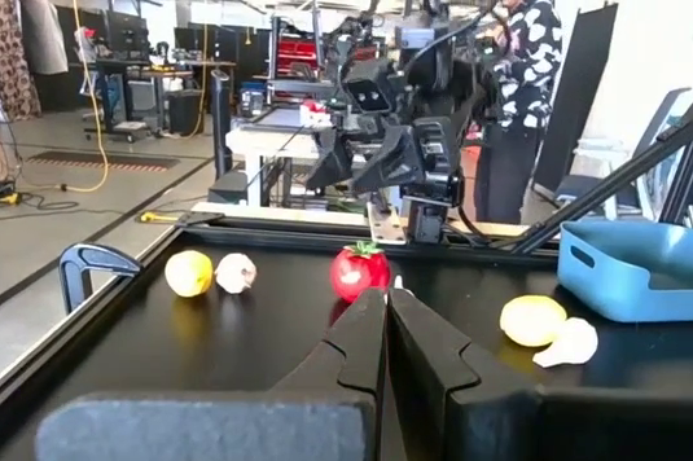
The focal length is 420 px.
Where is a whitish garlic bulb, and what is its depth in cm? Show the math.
Pixel: (236, 271)
Endpoints: (221, 259), (249, 287)
Apparent span = √((249 - 221)² + (287 - 259)²) = 40 px
True span ≈ 4.5 cm
Distance from the camera = focal length × true span / apparent span = 420 × 4.5 / 40 = 47.2 cm
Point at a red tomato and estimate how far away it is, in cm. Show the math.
Pixel: (360, 269)
Endpoints: (330, 281), (387, 259)
Apparent span = √((387 - 330)² + (281 - 259)²) = 61 px
True span ≈ 6.8 cm
Distance from the camera = focal length × true span / apparent span = 420 × 6.8 / 61 = 46.8 cm
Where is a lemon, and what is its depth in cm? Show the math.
Pixel: (189, 263)
Endpoints: (189, 250), (189, 297)
Apparent span = 297 - 250 = 47 px
True span ≈ 5.2 cm
Distance from the camera = focal length × true span / apparent span = 420 × 5.2 / 47 = 46.5 cm
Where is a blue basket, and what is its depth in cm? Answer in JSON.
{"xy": [653, 290], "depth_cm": 45.3}
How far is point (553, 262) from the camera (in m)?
0.609
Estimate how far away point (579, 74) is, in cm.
344.0
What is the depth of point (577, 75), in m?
3.456
